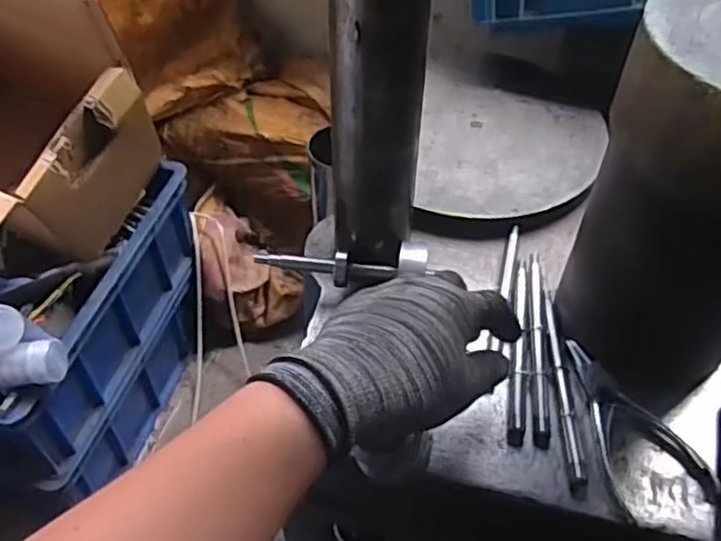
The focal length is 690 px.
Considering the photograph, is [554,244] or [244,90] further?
[244,90]

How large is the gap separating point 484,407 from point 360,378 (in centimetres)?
18.7

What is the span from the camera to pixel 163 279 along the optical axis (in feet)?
3.10

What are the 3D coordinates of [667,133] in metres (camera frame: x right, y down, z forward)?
(0.161, -0.072, 0.367)

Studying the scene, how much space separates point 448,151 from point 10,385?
19.35 inches

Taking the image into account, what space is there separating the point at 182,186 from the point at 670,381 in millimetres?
653

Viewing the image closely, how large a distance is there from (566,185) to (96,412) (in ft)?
1.97

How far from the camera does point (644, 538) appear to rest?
2.485ft

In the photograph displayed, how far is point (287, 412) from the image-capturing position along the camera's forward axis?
0.33 meters

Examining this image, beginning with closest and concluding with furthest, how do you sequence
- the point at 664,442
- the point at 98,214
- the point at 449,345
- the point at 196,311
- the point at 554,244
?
the point at 449,345 → the point at 664,442 → the point at 554,244 → the point at 98,214 → the point at 196,311

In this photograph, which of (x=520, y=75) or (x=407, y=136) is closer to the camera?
(x=407, y=136)

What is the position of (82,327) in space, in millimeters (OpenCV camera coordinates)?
(-306, 63, 758)

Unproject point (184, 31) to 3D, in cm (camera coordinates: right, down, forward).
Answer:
(-26.2, -35.6, 102.7)

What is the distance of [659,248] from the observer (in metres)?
0.44

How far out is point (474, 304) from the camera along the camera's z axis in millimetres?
410

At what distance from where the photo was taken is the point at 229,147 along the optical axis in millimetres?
1015

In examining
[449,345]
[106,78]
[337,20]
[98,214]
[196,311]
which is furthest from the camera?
[196,311]

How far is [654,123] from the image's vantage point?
14.68 inches

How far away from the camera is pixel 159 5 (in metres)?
0.96

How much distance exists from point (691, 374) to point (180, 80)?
0.85 meters

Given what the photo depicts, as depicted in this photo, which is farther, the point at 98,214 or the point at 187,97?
the point at 187,97

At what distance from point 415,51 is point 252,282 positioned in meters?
0.65

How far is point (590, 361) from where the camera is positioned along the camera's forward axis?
0.52 meters
